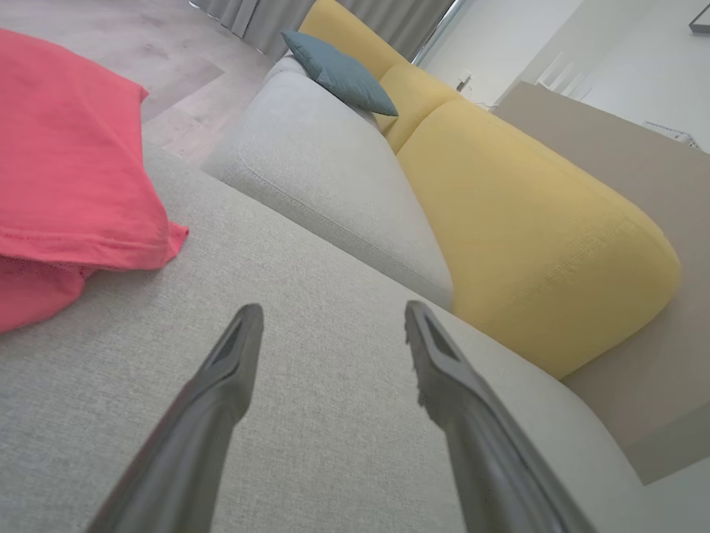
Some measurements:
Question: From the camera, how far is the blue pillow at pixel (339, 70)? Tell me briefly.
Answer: The camera is 159.2 cm from the blue pillow at pixel (339, 70).

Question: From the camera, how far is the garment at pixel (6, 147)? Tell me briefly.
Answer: The camera is 18.0 cm from the garment at pixel (6, 147).

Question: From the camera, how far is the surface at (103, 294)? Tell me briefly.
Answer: The camera is 21.6 cm from the surface at (103, 294).

